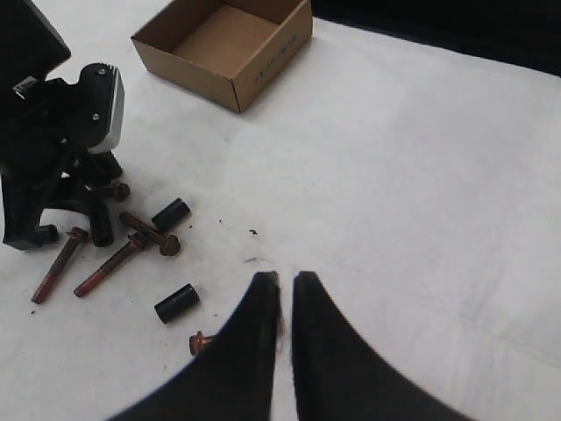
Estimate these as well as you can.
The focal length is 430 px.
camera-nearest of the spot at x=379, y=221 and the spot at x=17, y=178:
the spot at x=17, y=178
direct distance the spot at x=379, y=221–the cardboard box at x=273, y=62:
22.4 cm
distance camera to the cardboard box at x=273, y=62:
49.4 cm
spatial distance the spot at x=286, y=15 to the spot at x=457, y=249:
34.8 cm
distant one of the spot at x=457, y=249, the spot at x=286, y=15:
the spot at x=286, y=15
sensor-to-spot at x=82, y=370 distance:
35.7 cm
